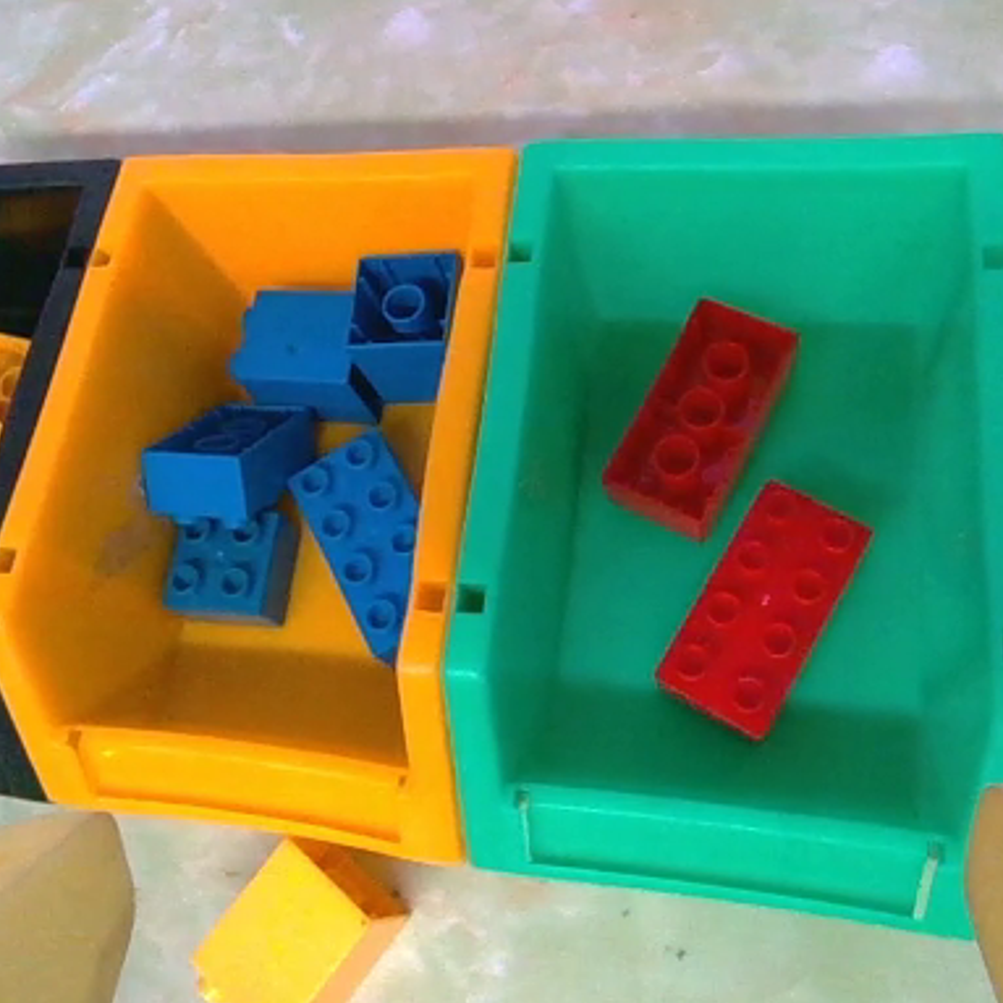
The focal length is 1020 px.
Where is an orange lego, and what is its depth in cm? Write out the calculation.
Position in the image: (294, 946)
Opposite edges: (237, 903), (353, 993)
Size in the image = sqrt((353 - 237)**2 + (993 - 903)**2) = 147 px
Real size ~ 3.9 cm
Distance = focal length * real size / size in the image = 1020 * 3.9 / 147 = 27.1 cm
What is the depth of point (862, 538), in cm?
27.0
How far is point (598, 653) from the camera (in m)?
0.291
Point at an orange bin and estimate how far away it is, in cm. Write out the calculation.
Position in the image: (357, 724)
Opposite edges: (212, 817), (260, 159)
Size in the image = sqrt((260 - 212)**2 + (817 - 159)**2) = 660 px
Real size ~ 18.1 cm
Distance = focal length * real size / size in the image = 1020 * 18.1 / 660 = 28.0 cm
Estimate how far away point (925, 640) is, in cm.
27.0
